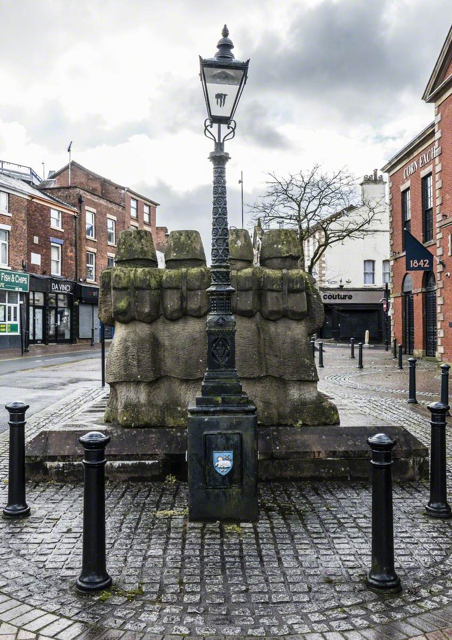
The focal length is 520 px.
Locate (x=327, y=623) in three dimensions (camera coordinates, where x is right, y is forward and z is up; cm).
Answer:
(54, 277, -162)

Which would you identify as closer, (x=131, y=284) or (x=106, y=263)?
(x=131, y=284)

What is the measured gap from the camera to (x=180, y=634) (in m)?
2.67

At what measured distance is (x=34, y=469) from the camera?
16.9 ft

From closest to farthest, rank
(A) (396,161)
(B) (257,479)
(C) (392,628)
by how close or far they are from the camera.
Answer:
(C) (392,628) → (B) (257,479) → (A) (396,161)

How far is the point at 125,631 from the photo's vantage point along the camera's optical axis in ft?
8.86

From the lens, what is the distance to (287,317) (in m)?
5.55

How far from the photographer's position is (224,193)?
452cm

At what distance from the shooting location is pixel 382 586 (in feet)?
10.2

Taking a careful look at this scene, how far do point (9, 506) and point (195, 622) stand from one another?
225cm

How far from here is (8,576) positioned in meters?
3.30

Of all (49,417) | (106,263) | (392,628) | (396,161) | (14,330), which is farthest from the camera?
(106,263)

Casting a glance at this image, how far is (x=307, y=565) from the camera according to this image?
3.41 m

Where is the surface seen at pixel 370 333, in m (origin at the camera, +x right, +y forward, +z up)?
(11.74, 42.25, -1.11)

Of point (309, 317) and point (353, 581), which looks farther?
point (309, 317)

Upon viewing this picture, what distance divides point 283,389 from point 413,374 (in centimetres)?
593

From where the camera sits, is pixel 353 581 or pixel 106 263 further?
pixel 106 263

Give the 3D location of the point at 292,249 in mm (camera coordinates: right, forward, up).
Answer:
(729, 5699, 770)

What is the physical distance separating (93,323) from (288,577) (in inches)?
1510

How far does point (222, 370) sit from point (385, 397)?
780cm

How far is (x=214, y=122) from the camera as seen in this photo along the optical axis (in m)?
4.52

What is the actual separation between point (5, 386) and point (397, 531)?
36.8 ft

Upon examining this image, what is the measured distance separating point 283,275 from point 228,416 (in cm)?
193
